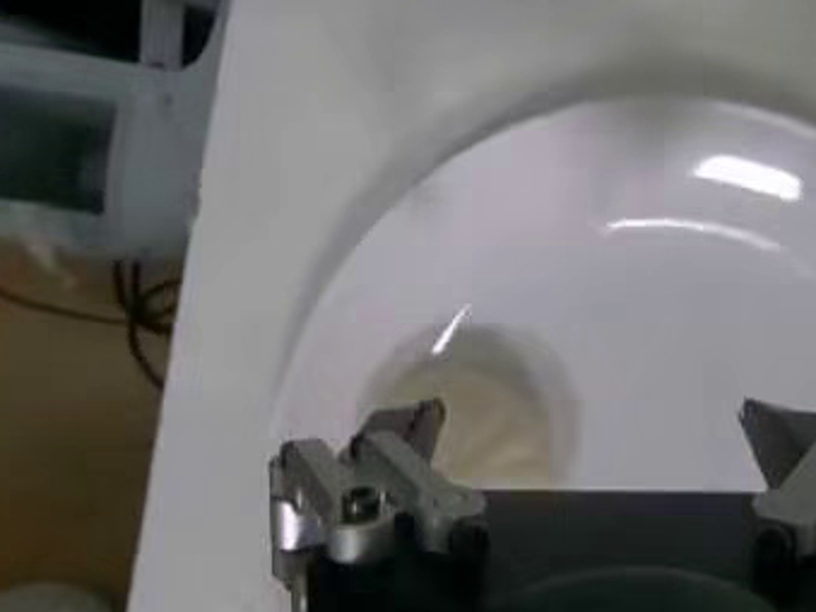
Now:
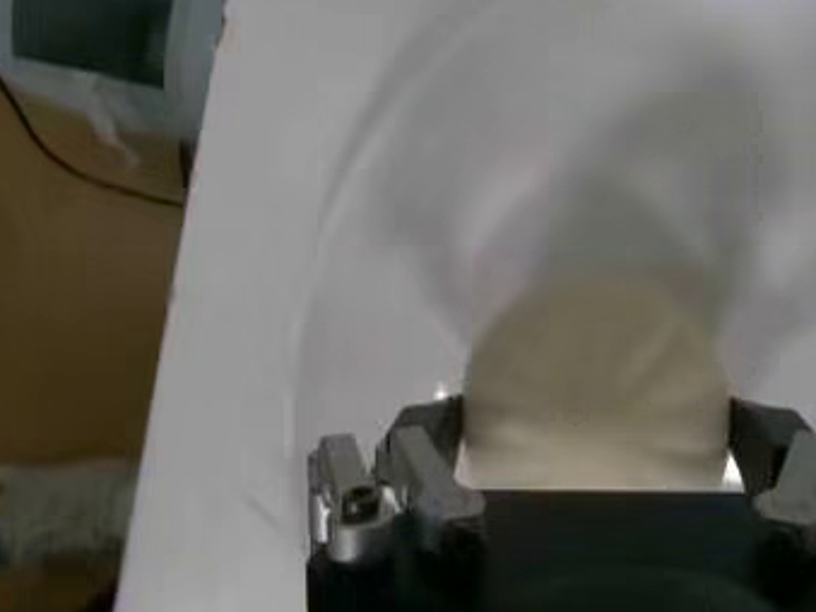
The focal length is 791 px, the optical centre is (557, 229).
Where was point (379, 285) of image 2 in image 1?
[331, 405]
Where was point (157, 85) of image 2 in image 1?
[96, 210]
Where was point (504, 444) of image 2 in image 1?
hidden
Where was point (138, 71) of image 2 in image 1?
[75, 197]
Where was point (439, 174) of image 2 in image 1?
[375, 315]
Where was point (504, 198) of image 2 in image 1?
[427, 329]
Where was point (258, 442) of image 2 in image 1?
[235, 541]
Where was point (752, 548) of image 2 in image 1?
on the gripper
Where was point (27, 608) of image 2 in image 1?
out of view
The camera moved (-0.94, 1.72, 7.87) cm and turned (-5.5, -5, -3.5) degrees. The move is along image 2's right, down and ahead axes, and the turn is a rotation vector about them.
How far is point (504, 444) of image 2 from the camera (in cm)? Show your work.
Same point in image 1: hidden, so can't triangulate
Estimated depth ≈ 22.7 cm
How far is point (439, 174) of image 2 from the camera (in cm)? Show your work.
Same point in image 1: (375, 315)
Lens distortion: small
Corrected for the turn = (375, 315) rotated by (5.5, 5, 3.5) degrees = (445, 229)
Shift in y = 229 - 174 = 55 px
Pixels from centre = 229 - 229 = 0 px
Depth = (focal length × move down - pixels from centre × move ahead) / shift = (791 × 1.72 - 0 × 7.87) / 55 = (1360.52 - 0) / 55 = 1360.52 / 55 = 24.7 cm
